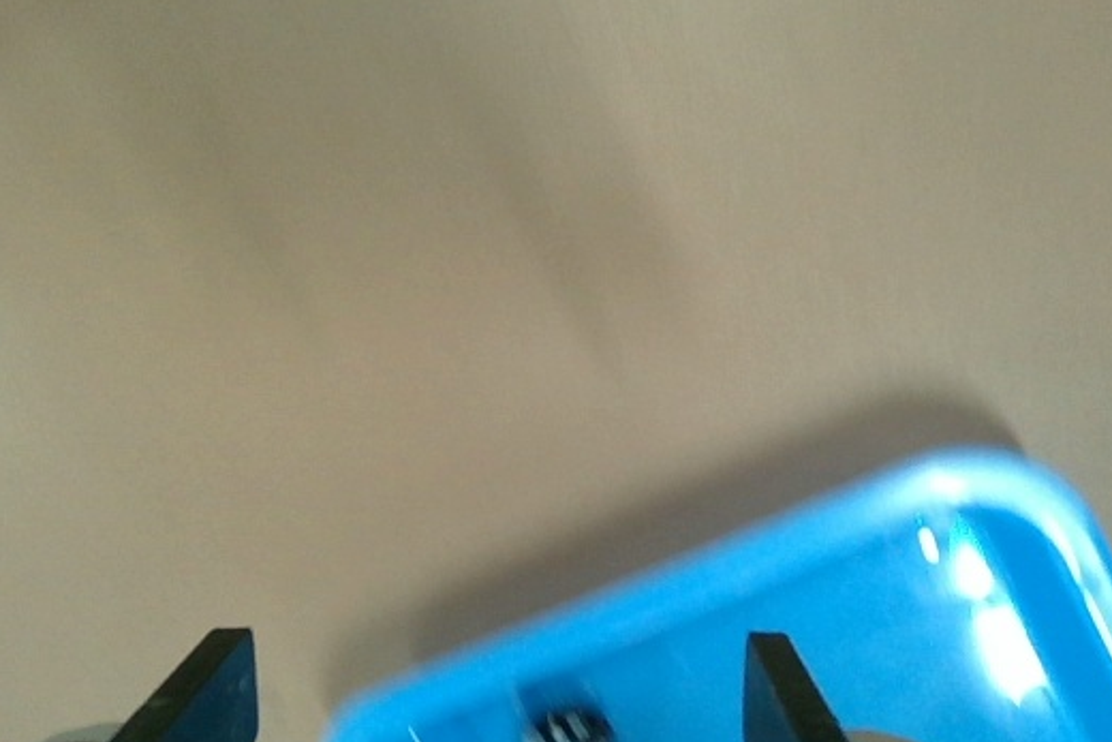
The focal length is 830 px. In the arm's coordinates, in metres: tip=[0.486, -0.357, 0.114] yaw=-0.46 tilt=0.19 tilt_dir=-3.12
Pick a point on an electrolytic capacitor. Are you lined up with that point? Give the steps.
Electrolytic capacitor: pixel (567, 740)
Spot straight below the gripper: (582, 483)
Offset right in the picture ≈ -0.003 m
Offset up in the picture ≈ -0.084 m
Picture right, in the arm's axes = (cos(yaw), sin(yaw)) = (cos(-0.46), sin(-0.46)) = (0.896, -0.444)
Picture up, in the arm's axes = (-sin(yaw), cos(yaw)) = (0.444, 0.896)
Move = offset right × picture right + offset up × picture up = -0.003 × (0.896, -0.444) + (-0.084) × (0.444, 0.896) = (-0.040, -0.074) m
Goal = tip + move = (0.486, -0.357) + (-0.040, -0.074) = (0.446, -0.431) m
Distance to move = √((-0.040)² + (-0.074)²) = 0.084 m
Lined up (within 0.02 m)? 0.084 ≥ 0.02, so no
